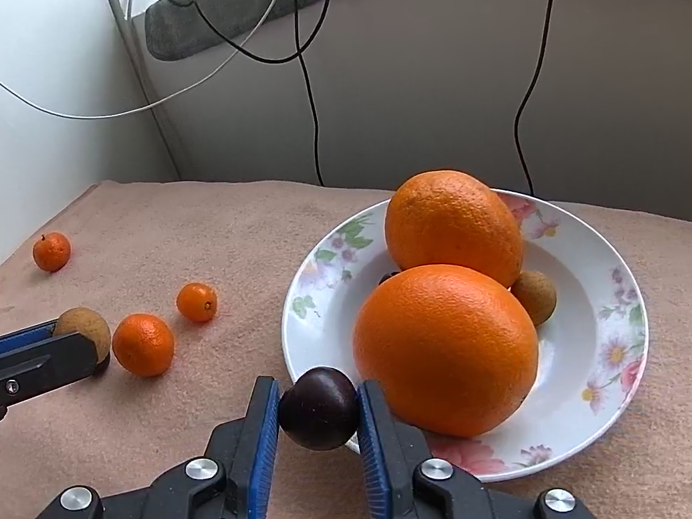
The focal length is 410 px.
I'm trying to tell which is farther from the camera, the white flowered plate near (623, 324) or the dark plum near (317, 410).
(A) the dark plum
(B) the white flowered plate
Answer: (B)
With the gripper opened to 1 centimetre, will the dark plum near (317, 410) fit between the fingers?
(A) Yes
(B) No
Answer: (B)
